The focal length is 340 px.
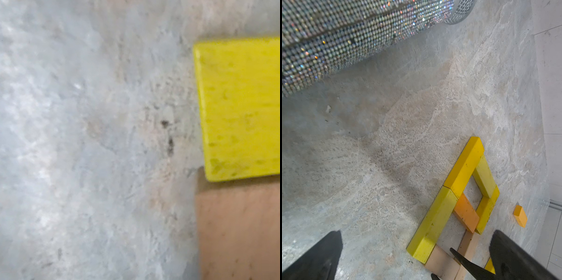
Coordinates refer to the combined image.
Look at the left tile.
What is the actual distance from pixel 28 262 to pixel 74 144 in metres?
0.035

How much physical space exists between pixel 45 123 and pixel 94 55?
0.020 meters

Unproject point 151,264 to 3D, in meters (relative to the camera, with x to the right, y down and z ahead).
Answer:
(0.005, 0.034, 0.107)

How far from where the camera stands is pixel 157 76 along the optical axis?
0.090 meters

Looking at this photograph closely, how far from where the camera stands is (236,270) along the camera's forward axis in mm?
78

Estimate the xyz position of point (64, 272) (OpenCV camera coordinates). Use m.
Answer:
(-0.018, 0.034, 0.111)

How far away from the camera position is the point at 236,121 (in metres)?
0.073

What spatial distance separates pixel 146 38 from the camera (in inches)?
3.46

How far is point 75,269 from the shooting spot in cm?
11.0

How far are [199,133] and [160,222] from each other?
0.027m

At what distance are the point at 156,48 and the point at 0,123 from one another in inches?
1.60

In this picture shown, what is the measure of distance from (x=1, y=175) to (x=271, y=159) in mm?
68

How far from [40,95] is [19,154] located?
0.61 inches

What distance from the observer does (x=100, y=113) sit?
0.095 m

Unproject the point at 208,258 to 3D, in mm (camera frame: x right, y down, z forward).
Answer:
(16, 25, 79)

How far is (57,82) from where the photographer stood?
0.309 ft

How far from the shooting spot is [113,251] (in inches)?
4.21

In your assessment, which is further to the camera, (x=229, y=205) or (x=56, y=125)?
(x=56, y=125)

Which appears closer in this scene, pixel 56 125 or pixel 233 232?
pixel 233 232

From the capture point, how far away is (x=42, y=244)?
10.9 centimetres
